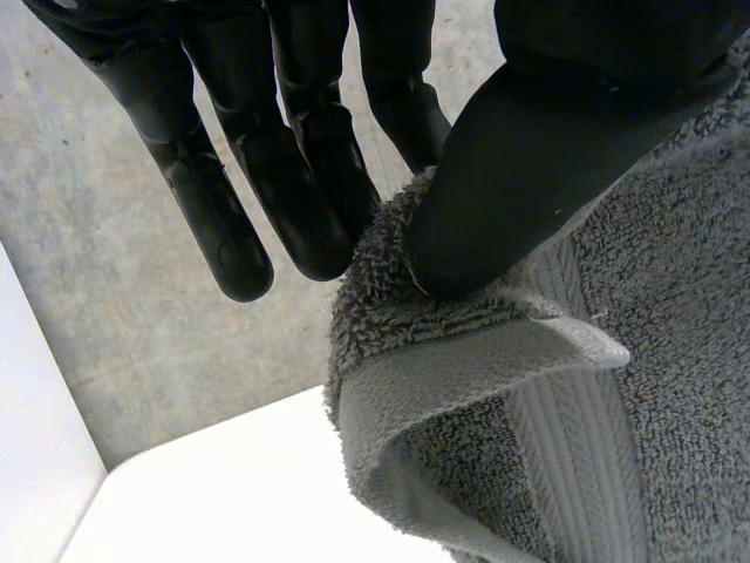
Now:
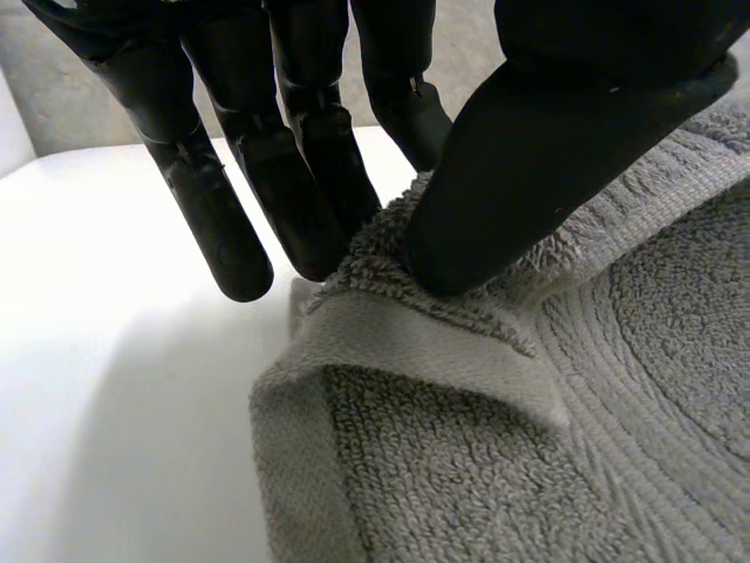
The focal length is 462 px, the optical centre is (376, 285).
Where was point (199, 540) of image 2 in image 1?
out of view
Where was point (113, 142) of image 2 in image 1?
[158, 442]
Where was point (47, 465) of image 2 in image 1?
out of view
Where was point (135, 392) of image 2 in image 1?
out of view
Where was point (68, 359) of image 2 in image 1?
out of view
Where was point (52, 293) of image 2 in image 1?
out of view
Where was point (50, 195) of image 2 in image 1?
[133, 514]
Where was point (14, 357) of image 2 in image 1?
out of view
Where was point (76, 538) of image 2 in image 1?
out of view
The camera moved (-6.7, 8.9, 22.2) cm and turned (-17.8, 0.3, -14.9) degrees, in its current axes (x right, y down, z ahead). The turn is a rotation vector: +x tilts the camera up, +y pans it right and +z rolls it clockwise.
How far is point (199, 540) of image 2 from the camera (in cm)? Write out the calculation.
Match in image 1: out of view, so can't triangulate
Depth ~ 11.5 cm
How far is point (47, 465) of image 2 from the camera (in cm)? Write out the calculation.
Match in image 1: out of view, so can't triangulate
Depth ~ 13.7 cm
